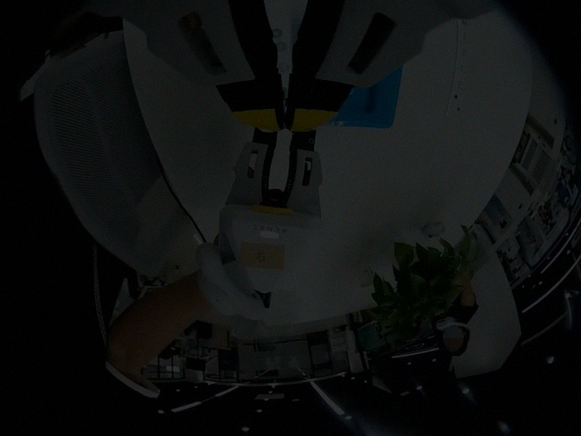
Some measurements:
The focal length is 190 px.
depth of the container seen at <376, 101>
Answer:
~0.241 m
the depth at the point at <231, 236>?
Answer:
~0.107 m
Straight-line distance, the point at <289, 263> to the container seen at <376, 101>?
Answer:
~0.286 m
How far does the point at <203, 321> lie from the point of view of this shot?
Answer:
~3.962 m
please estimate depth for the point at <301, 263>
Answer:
~0.111 m
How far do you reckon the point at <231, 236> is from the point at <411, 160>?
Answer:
~0.412 m
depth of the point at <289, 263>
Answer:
~0.109 m
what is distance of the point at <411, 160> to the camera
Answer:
~0.344 m
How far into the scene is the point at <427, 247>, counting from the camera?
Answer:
~0.383 m
